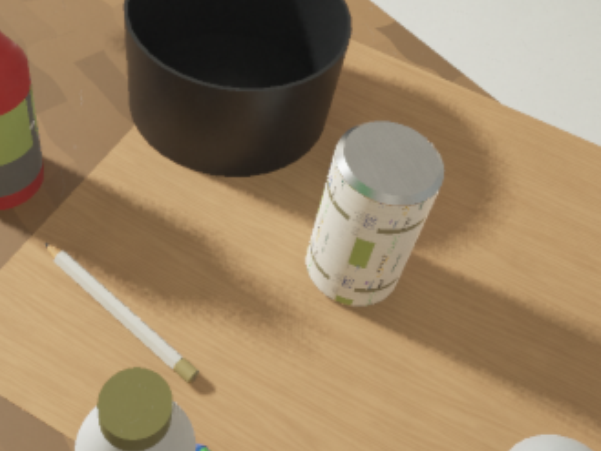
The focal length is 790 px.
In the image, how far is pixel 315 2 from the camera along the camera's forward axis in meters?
0.627

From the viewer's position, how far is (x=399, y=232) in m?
0.476

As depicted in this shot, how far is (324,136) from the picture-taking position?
2.090ft

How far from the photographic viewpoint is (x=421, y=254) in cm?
58.2

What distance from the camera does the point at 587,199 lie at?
25.15 inches

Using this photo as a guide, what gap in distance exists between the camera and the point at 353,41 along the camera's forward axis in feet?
2.337

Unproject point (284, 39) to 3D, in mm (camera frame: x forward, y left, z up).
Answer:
(677, 14, 163)

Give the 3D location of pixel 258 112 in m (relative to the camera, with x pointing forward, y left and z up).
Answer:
(0.540, 0.029, 0.079)

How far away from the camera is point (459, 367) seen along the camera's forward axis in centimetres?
53.3

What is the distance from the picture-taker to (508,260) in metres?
0.592

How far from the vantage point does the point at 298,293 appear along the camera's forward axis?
0.547 meters

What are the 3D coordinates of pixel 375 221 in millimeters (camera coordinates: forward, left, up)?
(466, -44, 3)
